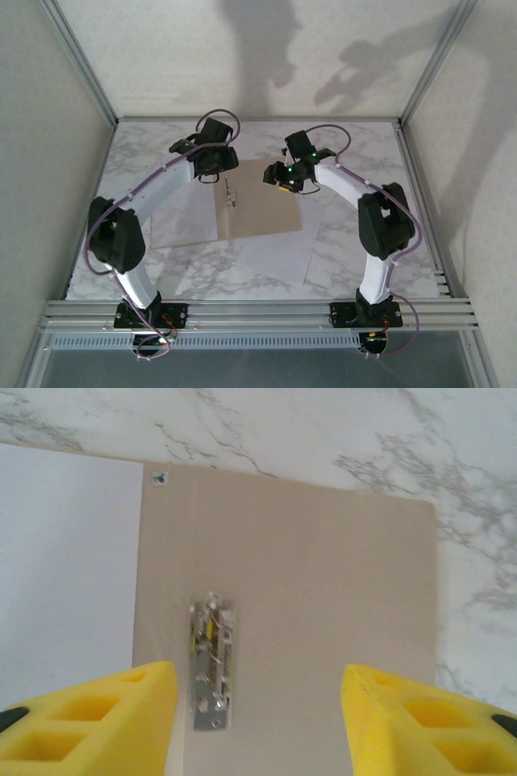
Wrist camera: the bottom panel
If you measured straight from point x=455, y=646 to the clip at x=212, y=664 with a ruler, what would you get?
Around 244 mm, point to point.
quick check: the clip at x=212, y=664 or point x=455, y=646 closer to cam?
The clip at x=212, y=664, I think.
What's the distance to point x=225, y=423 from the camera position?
It's roughly 257 mm from the lens.
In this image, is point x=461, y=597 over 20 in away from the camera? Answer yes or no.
no
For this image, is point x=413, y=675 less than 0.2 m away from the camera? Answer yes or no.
no
